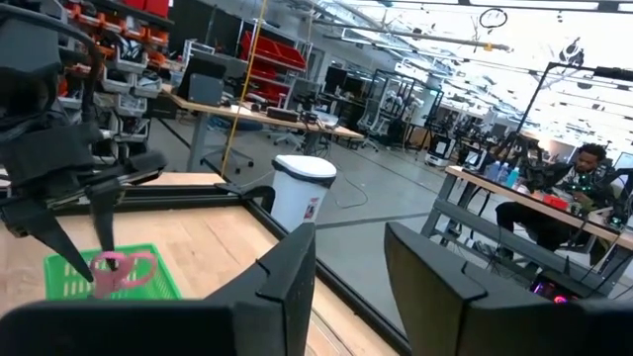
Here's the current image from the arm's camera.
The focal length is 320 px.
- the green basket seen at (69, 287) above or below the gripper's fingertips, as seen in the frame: Below.
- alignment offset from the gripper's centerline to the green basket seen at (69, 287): 29.8 cm left, 18.9 cm down.
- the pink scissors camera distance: 32.1 cm.
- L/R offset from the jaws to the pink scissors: 21.8 cm left.
